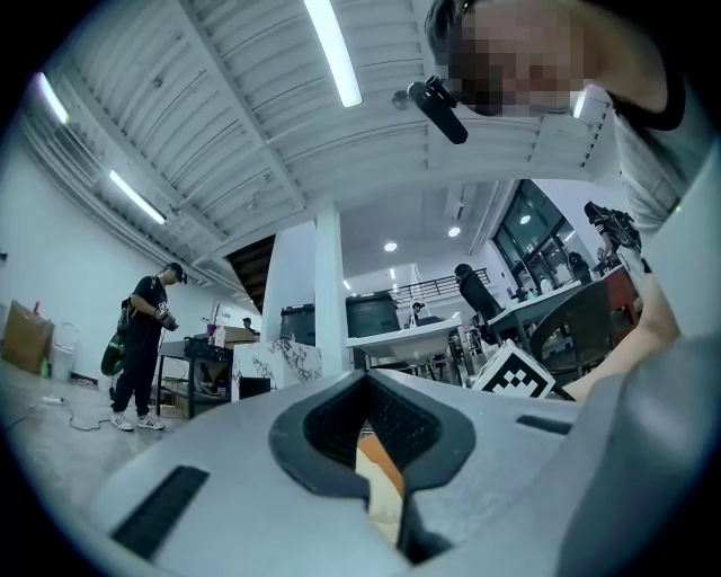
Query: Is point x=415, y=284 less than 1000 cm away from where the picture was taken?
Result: yes
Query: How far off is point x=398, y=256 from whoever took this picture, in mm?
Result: That's 7876 mm.
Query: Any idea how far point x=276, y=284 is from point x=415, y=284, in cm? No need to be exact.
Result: Best guess: 661 cm.
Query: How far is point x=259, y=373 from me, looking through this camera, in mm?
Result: Roughly 846 mm.
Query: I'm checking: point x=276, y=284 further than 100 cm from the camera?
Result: yes
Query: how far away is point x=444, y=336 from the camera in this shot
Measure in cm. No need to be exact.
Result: Roughly 94 cm from the viewpoint.
